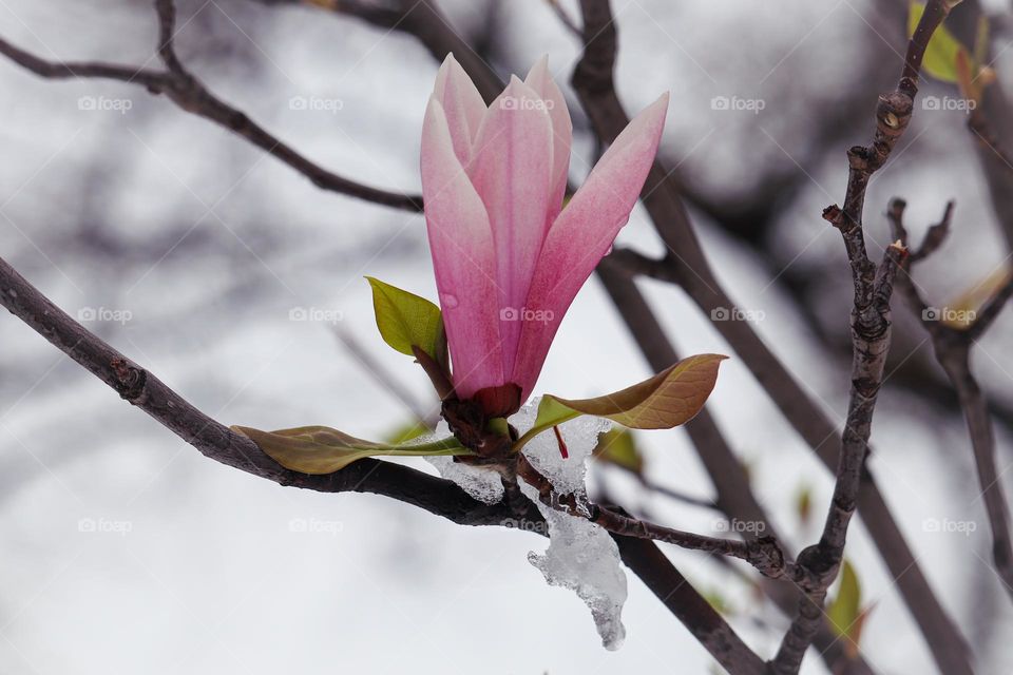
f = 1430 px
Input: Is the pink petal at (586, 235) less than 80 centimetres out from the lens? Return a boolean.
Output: true
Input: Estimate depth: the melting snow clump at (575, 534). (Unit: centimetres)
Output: The melting snow clump at (575, 534) sits about 37.0 centimetres away.
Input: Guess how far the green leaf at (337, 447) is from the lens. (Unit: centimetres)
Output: The green leaf at (337, 447) sits about 34.0 centimetres away.
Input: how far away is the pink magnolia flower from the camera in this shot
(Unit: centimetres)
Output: 34.9 centimetres, roughly.
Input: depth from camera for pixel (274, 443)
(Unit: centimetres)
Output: I'd say 33.8 centimetres.
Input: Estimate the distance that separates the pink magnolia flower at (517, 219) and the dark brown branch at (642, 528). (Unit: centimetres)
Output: About 8.2 centimetres, straight-line.
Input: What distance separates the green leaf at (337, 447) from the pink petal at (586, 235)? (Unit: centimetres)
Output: It's about 7.9 centimetres.
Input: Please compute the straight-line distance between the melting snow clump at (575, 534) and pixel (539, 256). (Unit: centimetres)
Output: They're about 7.4 centimetres apart.
